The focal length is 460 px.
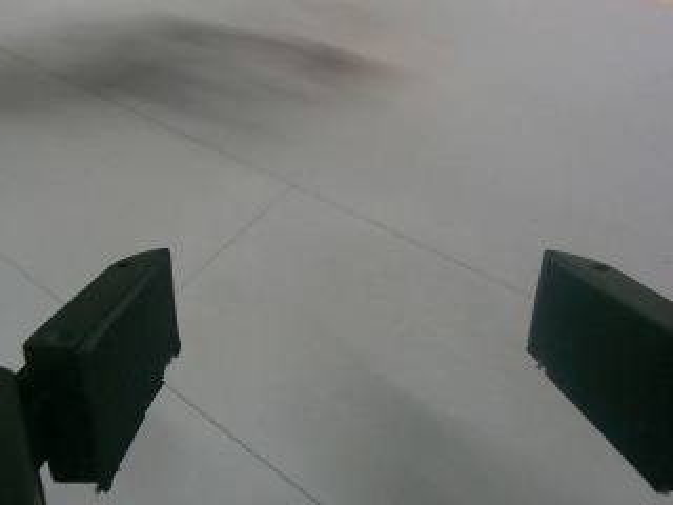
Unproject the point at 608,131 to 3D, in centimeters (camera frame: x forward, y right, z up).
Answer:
(22.7, 13.1, 5.9)

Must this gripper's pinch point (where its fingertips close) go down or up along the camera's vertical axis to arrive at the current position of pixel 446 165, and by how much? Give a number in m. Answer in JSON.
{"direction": "up", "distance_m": 0.045}

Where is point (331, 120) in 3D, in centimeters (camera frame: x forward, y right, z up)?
(22.4, -0.3, 6.4)

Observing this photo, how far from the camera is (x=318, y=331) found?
0.146 meters

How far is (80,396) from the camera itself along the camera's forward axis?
63 mm

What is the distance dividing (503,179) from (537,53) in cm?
12.8

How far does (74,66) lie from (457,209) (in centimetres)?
22.7

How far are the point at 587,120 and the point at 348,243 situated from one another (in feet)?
0.488

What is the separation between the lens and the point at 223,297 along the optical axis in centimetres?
15.3

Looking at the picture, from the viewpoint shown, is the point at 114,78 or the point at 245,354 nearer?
the point at 245,354

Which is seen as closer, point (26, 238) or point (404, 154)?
point (26, 238)

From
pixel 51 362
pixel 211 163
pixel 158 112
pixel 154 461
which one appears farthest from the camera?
pixel 158 112

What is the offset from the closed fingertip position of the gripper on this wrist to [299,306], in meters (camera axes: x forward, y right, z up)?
(0.039, -0.015, -0.011)

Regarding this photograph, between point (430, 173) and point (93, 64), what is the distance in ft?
0.665

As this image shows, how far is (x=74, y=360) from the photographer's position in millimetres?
61

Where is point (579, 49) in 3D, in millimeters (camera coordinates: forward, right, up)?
(285, 148, 124)

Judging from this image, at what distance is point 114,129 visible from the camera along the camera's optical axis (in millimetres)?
213

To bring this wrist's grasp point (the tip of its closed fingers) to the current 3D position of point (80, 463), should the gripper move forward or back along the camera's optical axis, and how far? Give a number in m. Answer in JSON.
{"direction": "back", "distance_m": 0.047}

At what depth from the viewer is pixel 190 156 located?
0.662 feet

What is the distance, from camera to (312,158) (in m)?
0.204

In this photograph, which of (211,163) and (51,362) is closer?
(51,362)

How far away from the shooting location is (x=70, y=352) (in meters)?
0.061

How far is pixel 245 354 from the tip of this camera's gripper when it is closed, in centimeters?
4.7

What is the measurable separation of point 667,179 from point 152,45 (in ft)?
0.919

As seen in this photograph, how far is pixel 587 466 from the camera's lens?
123 millimetres

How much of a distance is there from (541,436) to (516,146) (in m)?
0.136

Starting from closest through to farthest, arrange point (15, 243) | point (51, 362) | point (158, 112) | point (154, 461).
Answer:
point (51, 362) → point (154, 461) → point (15, 243) → point (158, 112)
